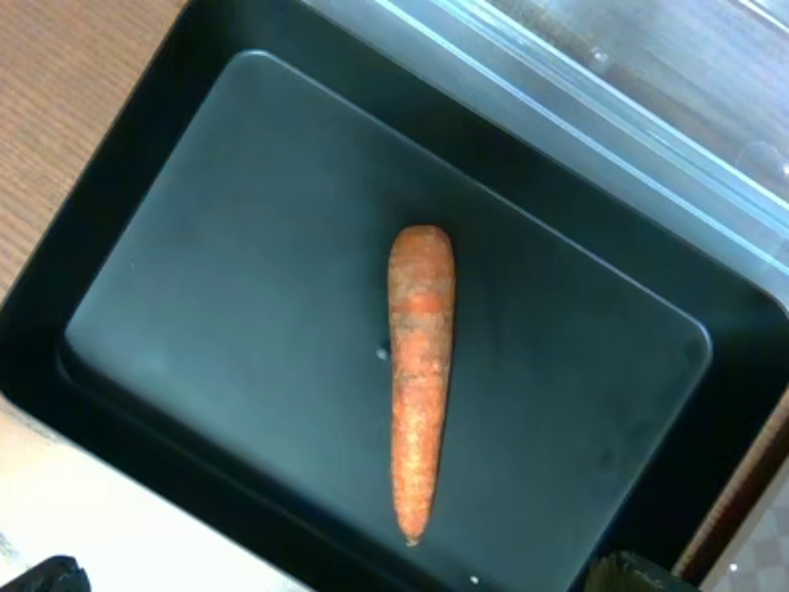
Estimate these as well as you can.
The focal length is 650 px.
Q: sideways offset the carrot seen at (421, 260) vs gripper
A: 3.4 cm right, approximately.
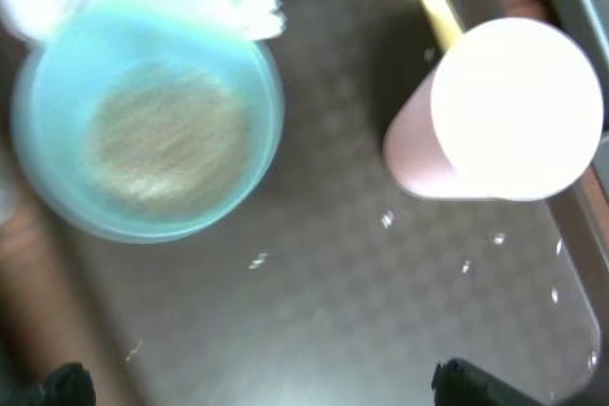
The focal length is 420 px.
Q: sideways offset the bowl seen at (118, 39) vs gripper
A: 7.2 cm left, approximately.
